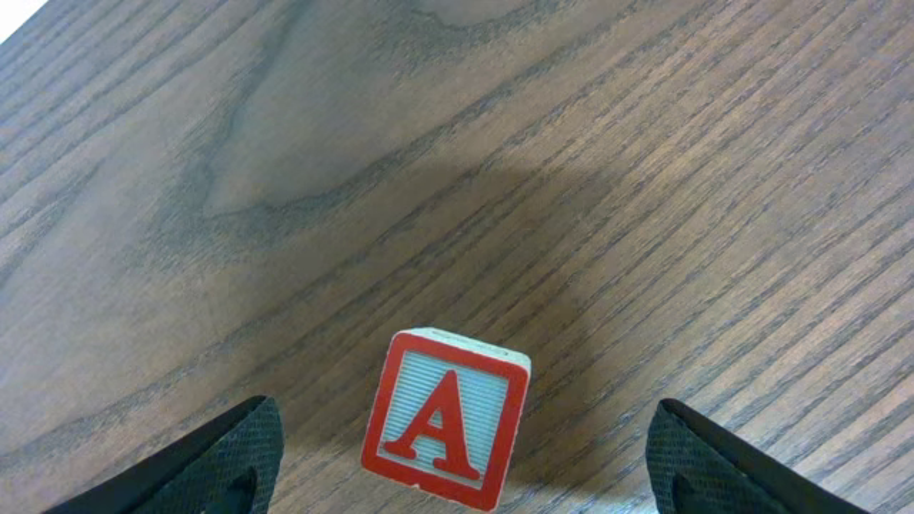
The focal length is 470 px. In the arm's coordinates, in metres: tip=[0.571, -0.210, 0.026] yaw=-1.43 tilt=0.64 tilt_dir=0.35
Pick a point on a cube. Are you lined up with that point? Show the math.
Cube: at (454, 379)
Where the gripper would land, going straight down: (456, 421)
Offset right in the image ~ 0.000 m
Offset up in the image ~ 0.009 m
Image right, in the arm's axes = (cos(yaw), sin(yaw)) = (cos(-1.43), sin(-1.43)) = (0.140, -0.990)
Image up, in the arm's axes = (-sin(yaw), cos(yaw)) = (0.990, 0.140)
Move = offset right * image right + offset up * image up = 0.000 * (0.140, -0.990) + 0.009 * (0.990, 0.140) = (0.009, 0.001) m
Goal = tip + move = (0.571, -0.210) + (0.009, 0.001) = (0.580, -0.209) m
Distance to move = sqrt(0.009**2 + 0.001**2) = 0.009 m
Lined up (within 0.02 m)? 0.009 < 0.02, so yes
